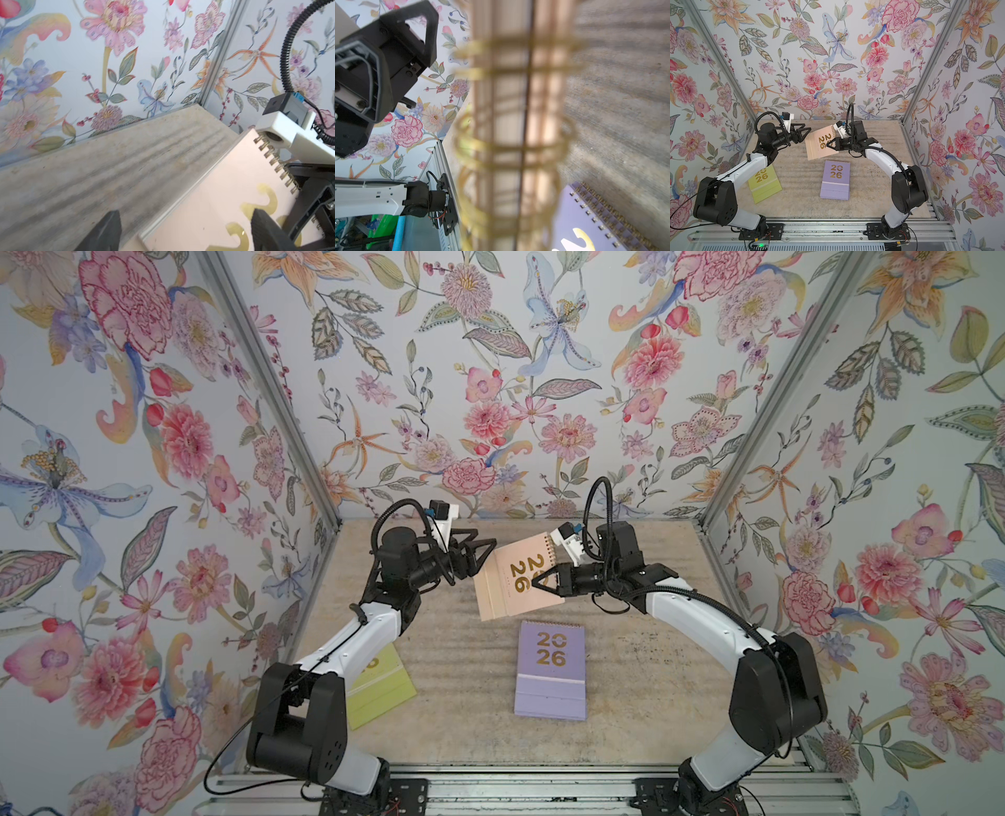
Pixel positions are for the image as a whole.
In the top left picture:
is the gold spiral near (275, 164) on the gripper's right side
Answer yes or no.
Yes.
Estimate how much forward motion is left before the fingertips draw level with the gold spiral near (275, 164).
3.3 in.
